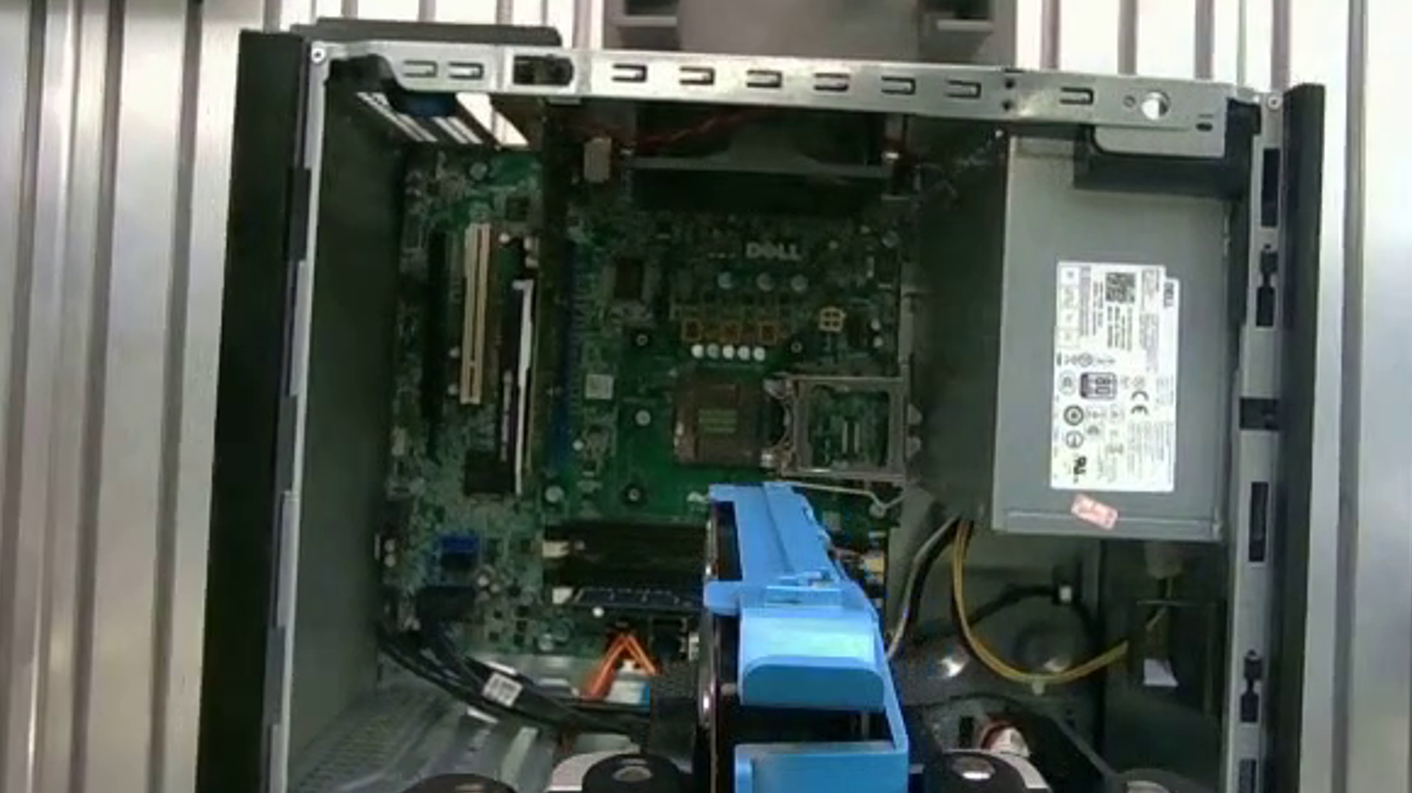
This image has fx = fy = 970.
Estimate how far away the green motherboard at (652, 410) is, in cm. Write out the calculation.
Physical span ≈ 24.6 cm
Opposite edges: (394, 392), (906, 429)
Span in pixels = √((906 - 394)² + (429 - 392)²) = 513 px
Distance from the camera = focal length × physical span / span in pixels = 970 × 24.6 / 513 = 46.5 cm
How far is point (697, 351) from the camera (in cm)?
46.2
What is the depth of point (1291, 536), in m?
0.312
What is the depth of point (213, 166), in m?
0.490
